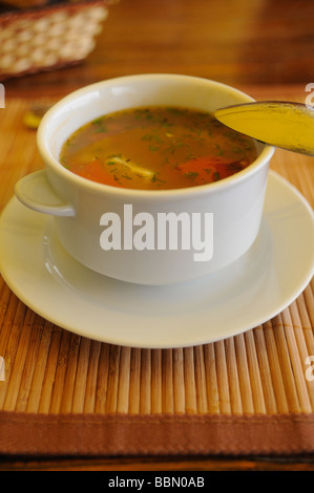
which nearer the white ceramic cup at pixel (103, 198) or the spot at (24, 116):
The white ceramic cup at pixel (103, 198).
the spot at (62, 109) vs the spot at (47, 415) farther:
The spot at (62, 109).
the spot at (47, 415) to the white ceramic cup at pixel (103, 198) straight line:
4 inches.
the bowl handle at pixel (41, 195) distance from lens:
14 inches.
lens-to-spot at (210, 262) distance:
14 inches.
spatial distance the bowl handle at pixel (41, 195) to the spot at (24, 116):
7 inches.
